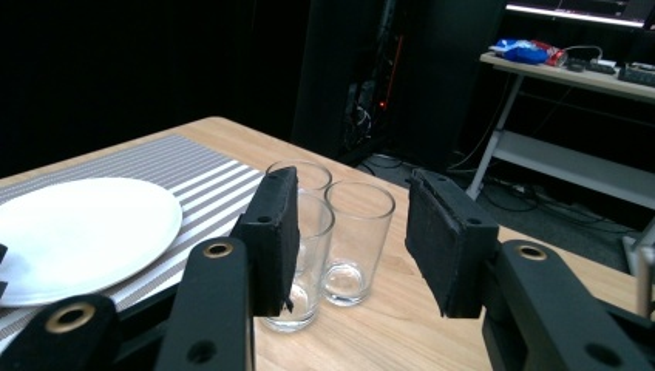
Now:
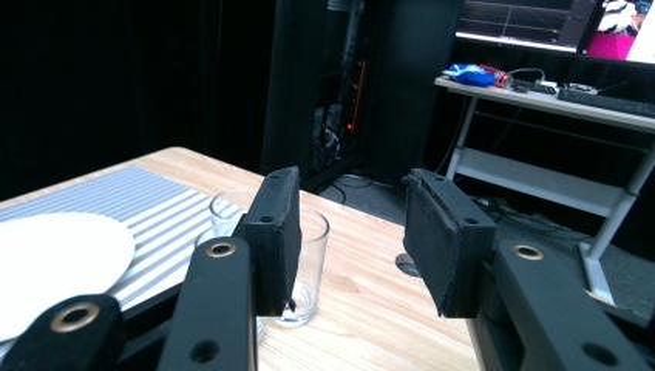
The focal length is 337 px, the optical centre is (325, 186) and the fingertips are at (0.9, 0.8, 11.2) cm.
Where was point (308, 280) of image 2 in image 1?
[360, 260]
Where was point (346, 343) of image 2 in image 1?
[404, 327]
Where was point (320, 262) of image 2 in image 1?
[378, 241]
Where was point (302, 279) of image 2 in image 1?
[354, 258]
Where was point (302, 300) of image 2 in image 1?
[356, 281]
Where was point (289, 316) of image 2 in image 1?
[341, 295]
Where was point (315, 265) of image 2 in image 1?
[371, 244]
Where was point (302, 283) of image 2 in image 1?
[355, 263]
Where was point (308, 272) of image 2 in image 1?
[360, 252]
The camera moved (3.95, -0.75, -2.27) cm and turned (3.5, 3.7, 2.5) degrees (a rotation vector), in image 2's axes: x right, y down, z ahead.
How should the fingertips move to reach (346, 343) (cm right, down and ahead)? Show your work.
Match in image 1: (404, 327)
Lens distortion: small
With the camera's turn undone = (404, 327) rotated by (-3.5, -3.7, -2.5) degrees = (390, 347)
Disparity in x = 390 - 346 = 44 px
Pixels from centre = 390 - 325 = 65 px
Depth = (focal length * move right - pixels from centre * move ahead) / disparity = (337 * 3.95 - 65 * (-2.27)) / 44 = (1331.15 - (-147.55)) / 44 = 1478.7 / 44 = 33.6 cm
Right of the camera = (x - centre x) * depth / focal length = (346 - 325) * 33.6 / 337 = 2.1 cm
Down from the camera = (y - centre y) * depth / focal length = (343 - 186) * 33.6 / 337 = 15.7 cm
From the fingertips = (right, down, depth) - fingertips = (2.1, 15.7, 33.6) - (0.9, 0.8, 11.2) = (1.2, 14.9, 22.4) cm
Would closing now pinch that exact spot? no
